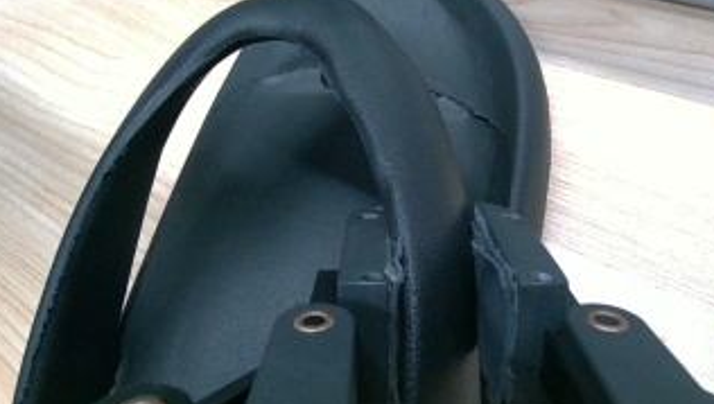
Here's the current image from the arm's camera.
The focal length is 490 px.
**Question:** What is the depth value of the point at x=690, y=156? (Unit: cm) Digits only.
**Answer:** 14.1

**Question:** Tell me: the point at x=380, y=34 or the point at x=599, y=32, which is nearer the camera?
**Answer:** point at x=380, y=34

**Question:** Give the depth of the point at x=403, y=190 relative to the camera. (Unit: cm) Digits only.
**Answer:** 8.4

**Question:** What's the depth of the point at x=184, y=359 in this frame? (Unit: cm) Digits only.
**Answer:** 14.3

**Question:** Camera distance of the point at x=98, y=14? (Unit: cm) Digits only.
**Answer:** 26.2

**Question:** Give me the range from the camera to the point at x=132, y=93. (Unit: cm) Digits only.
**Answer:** 22.4

